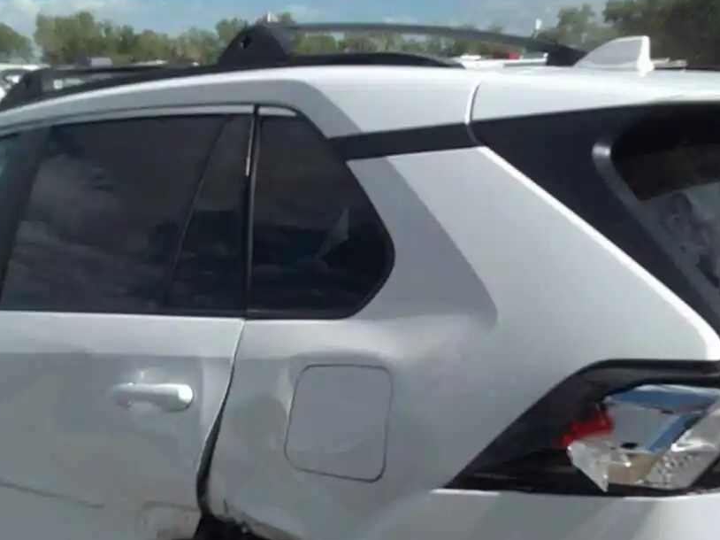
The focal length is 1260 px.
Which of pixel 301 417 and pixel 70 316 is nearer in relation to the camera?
pixel 301 417

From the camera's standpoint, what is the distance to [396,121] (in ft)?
7.54

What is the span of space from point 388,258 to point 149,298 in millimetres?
698

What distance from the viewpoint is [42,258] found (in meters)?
3.08

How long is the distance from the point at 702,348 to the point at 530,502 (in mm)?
343

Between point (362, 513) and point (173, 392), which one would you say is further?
point (173, 392)

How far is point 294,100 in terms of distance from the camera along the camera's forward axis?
8.28ft

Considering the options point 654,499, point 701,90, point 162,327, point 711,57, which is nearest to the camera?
point 654,499

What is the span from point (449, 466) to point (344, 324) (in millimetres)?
385

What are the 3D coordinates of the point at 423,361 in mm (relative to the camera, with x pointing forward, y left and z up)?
(2052, -103, -150)

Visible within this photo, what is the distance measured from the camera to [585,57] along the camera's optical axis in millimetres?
3008

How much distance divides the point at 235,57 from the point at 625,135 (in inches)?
44.6

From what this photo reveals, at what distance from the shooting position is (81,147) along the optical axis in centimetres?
311

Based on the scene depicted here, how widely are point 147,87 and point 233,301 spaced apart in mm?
690

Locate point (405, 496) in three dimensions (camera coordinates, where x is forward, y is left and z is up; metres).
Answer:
(2.01, -0.07, -0.37)

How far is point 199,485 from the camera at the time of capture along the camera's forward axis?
2.40m

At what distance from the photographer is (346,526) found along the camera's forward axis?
2108 millimetres

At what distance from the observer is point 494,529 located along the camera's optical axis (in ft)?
6.25

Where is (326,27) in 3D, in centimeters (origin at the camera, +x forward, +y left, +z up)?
(322, 8, 60)

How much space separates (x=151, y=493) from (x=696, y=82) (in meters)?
1.32

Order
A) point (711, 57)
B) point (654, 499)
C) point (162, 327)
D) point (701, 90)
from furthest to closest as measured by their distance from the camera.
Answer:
point (711, 57), point (162, 327), point (701, 90), point (654, 499)

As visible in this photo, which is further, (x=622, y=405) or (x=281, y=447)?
(x=281, y=447)

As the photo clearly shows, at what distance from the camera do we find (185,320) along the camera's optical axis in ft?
8.43
